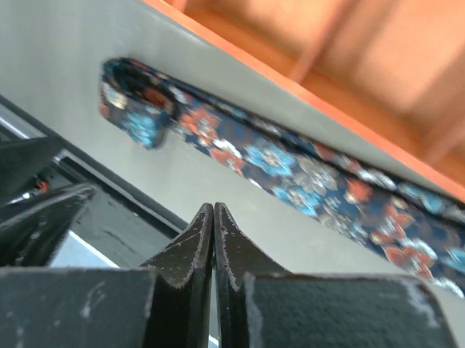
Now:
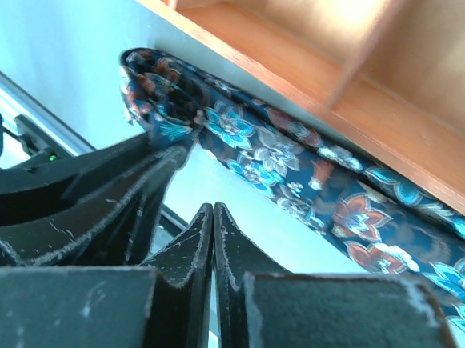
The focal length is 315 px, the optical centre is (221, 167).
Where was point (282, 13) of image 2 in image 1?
[256, 21]
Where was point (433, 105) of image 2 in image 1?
[360, 86]
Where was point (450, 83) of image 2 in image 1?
[370, 71]
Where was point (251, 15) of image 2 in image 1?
[233, 21]
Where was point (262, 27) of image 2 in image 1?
[242, 30]
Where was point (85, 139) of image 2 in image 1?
[58, 135]
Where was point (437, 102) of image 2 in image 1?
[363, 84]
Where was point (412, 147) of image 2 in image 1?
[350, 109]
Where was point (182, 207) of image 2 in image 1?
[158, 192]
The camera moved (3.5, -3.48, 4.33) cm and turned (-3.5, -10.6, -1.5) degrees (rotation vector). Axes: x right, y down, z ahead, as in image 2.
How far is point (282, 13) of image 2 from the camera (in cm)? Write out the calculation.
In image 1: (256, 21)
Lens distortion: small
With the camera's turn undone = (256, 21) rotated by (3.5, 10.6, 1.5) degrees = (324, -8)
Shift in x = 324 - 282 = 42 px
Pixels from centre = 324 - 221 = 103 px
Depth = (focal length * move right - pixels from centre * move ahead) / shift = (315 * 3.5 - 103 * 4.33) / 42 = (1102.5 - 445.99) / 42 = 656.51 / 42 = 15.6 cm
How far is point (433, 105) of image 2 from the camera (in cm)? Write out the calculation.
In image 1: (360, 86)
Lens distortion: small
With the camera's turn undone = (360, 86) rotated by (3.5, 10.6, 1.5) degrees = (443, 60)
Shift in y = 60 - 105 = -45 px
Pixels from centre = 60 - 167 = -107 px
Depth = (focal length * move down - pixels from centre * move ahead) / shift = (315 * (-3.48) - (-107) * 4.33) / (-45) = (-1096.2 - (-463.31)) / (-45) = -632.89 / (-45) = 14.1 cm
